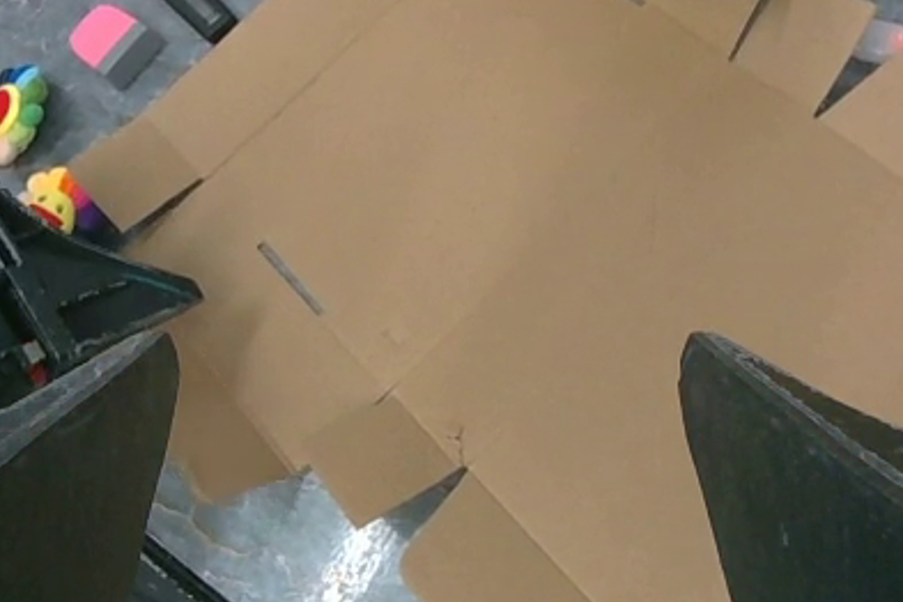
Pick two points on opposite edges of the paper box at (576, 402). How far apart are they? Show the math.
Real size ≈ 34.8 cm
Edges: (426, 598), (853, 43)
Apparent size = √((853 - 426)² + (598 - 43)²) = 700 px
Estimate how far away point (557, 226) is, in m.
0.478
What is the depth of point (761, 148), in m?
0.467
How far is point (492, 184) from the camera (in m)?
0.497
